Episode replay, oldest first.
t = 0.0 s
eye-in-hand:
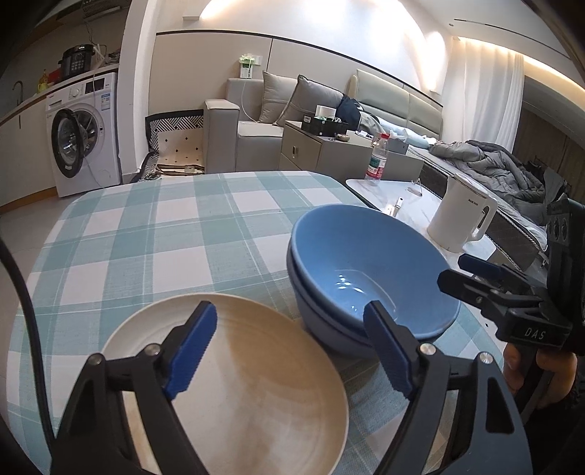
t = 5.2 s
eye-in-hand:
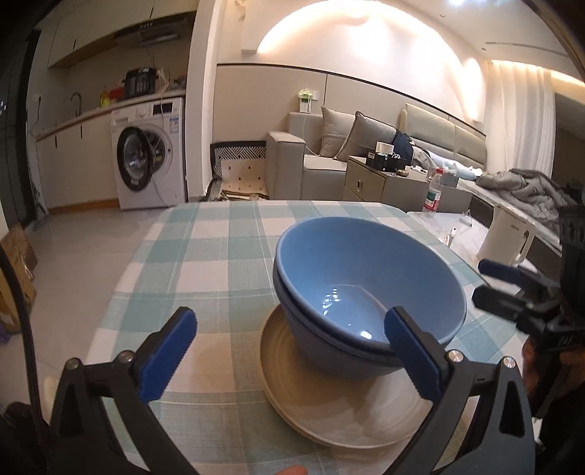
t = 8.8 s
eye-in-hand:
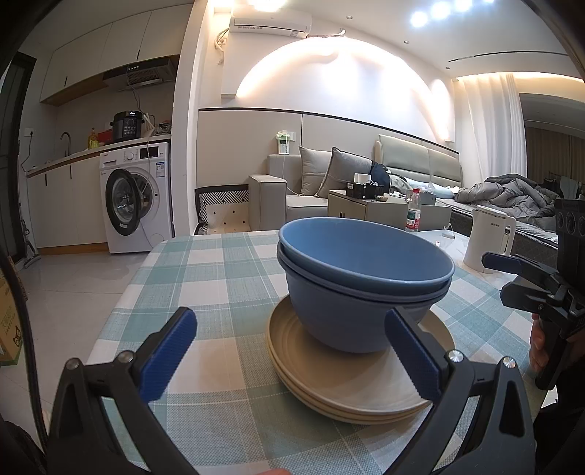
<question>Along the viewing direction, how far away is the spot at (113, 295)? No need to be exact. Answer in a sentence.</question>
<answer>The spot at (113, 295) sits 0.97 m from the camera.</answer>
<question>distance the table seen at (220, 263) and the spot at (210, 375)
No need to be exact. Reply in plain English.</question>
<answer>Straight-line distance, the table seen at (220, 263) to the spot at (210, 375): 0.26 m.</answer>
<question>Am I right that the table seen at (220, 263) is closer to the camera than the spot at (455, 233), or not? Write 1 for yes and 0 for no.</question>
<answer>1</answer>
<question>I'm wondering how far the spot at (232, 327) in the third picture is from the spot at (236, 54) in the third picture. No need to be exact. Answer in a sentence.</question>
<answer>The actual distance between the spot at (236, 54) in the third picture and the spot at (232, 327) in the third picture is close to 2.43 m.</answer>
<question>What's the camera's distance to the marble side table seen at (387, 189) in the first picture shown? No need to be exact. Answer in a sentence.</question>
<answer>The camera sees the marble side table seen at (387, 189) in the first picture shown at a depth of 0.88 m.</answer>
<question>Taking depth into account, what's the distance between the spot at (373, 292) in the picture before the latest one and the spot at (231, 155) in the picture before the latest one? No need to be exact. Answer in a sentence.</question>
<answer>The distance of the spot at (373, 292) in the picture before the latest one from the spot at (231, 155) in the picture before the latest one is about 2.06 m.</answer>
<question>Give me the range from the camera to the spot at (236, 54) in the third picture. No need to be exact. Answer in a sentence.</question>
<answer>The spot at (236, 54) in the third picture is at a depth of 1.59 m.</answer>
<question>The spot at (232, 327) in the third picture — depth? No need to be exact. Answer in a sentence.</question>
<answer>The spot at (232, 327) in the third picture has a depth from the camera of 0.26 m.</answer>
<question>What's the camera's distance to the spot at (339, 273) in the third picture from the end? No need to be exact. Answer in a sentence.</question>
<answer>From where the picture was taken, the spot at (339, 273) in the third picture from the end is about 0.25 m away.</answer>
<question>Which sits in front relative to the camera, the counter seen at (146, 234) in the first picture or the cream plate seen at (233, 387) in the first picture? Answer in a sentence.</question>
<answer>Between the counter seen at (146, 234) in the first picture and the cream plate seen at (233, 387) in the first picture, the one that comes first in depth is the cream plate.</answer>
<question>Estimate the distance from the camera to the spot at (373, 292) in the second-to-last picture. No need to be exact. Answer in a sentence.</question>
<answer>The spot at (373, 292) in the second-to-last picture appears at a camera distance of 0.23 m.</answer>
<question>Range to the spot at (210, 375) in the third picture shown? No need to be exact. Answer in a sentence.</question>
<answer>Relative to the camera, the spot at (210, 375) in the third picture shown sits at a depth of 0.18 m.</answer>
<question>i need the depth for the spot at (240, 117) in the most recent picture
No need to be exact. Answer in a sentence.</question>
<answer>Measured from the camera, the spot at (240, 117) in the most recent picture is 1.88 m away.</answer>
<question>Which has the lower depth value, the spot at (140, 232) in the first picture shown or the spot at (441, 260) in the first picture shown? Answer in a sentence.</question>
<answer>Looking at the spot at (140, 232) in the first picture shown and the spot at (441, 260) in the first picture shown, what sits nearer the lens is the spot at (441, 260) in the first picture shown.</answer>
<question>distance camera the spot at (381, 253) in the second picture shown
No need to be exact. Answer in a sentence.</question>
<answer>The spot at (381, 253) in the second picture shown sits 0.23 m from the camera.</answer>
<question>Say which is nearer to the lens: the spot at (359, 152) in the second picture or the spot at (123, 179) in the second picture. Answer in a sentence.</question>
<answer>For the spot at (359, 152) in the second picture versus the spot at (123, 179) in the second picture, closer to the camera is the spot at (123, 179) in the second picture.</answer>
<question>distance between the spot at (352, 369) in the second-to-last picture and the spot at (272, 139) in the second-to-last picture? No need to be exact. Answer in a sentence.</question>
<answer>Measured point to point, the spot at (352, 369) in the second-to-last picture and the spot at (272, 139) in the second-to-last picture are 1.65 m apart.</answer>
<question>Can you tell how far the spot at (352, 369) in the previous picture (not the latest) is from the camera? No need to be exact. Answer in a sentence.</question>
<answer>The distance between the camera and the spot at (352, 369) in the previous picture (not the latest) comes out to 0.13 m.</answer>
